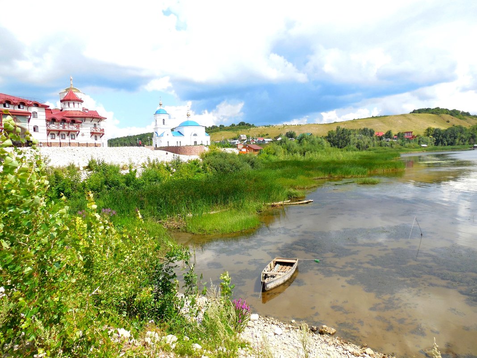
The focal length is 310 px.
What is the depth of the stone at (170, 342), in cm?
525.8
